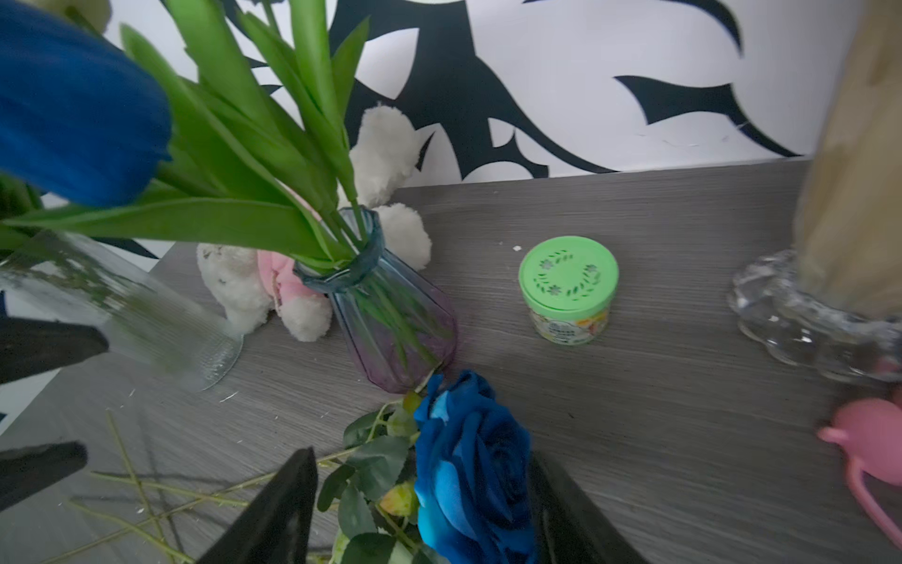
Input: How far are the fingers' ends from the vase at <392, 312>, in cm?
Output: Measured from the fingertips, the vase at <392, 312> is 12.5 centimetres away.
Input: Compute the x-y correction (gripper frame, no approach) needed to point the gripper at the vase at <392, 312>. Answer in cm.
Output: The alignment correction needed for the vase at <392, 312> in the end effector's frame is 3.0 centimetres left and 2.3 centimetres down.
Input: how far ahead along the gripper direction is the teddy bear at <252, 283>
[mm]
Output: Along the tool axis, the teddy bear at <252, 283> sits beyond the tool tip by 263 millimetres.
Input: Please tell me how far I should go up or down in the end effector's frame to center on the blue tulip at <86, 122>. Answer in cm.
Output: The up/down offset of the blue tulip at <86, 122> from the tool axis, in the gripper's own frame, is 8.7 centimetres up.
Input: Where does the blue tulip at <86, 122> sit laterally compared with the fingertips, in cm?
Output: The sideways correction needed to align the end effector with the blue tulip at <86, 122> is 7.3 centimetres left.
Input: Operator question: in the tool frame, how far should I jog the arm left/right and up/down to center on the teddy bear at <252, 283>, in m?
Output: To line the gripper up with the teddy bear at <252, 283> in its own frame, it should move 0.214 metres left and 0.074 metres down.
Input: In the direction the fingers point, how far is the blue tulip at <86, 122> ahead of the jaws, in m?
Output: Along where the gripper points, the separation between its tips and the blue tulip at <86, 122> is 0.009 metres.
